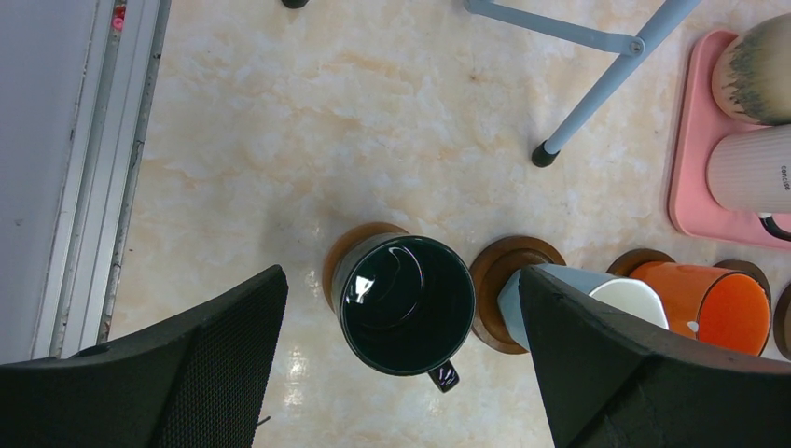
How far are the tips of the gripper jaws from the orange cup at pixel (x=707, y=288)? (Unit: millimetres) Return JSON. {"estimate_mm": 303}
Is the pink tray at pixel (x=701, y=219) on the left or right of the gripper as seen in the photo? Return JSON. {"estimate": "right"}
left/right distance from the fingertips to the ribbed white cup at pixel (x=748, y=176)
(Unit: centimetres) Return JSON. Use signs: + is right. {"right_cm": 34.8}
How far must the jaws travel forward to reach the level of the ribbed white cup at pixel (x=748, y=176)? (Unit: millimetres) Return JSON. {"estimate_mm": 214}
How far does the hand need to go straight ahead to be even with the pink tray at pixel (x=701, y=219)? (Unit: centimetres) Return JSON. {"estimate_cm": 20.6}
